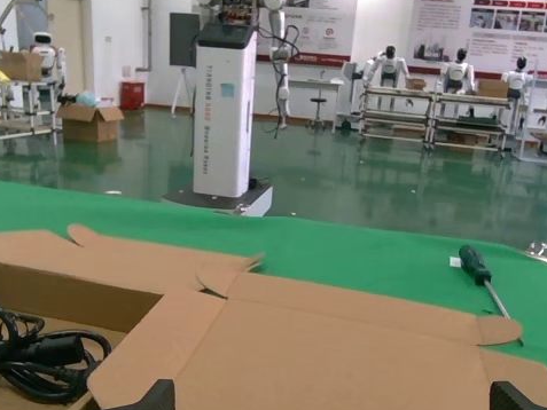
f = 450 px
When the spot at pixel (512, 126) and the screwdriver at (485, 278) are compared by distance to the camera, the closer is the screwdriver at (485, 278).
Measured from the camera, the spot at pixel (38, 158) is 4.40m away.
The distance between the camera and the spot at pixel (227, 101) comes out to 2.49m.
Of the pair the spot at pixel (540, 144) and the spot at pixel (302, 206), the one farther out is the spot at pixel (540, 144).
The distance between the camera and the spot at pixel (248, 41) comes out to 2.46m.
The distance of the screwdriver at (485, 278) from the spot at pixel (540, 144) is about 6.01m.
The camera sees the spot at pixel (28, 317) at a depth of 0.42m.
distance from the spot at pixel (248, 41) to the spot at pixel (28, 317) is roughly 2.27m
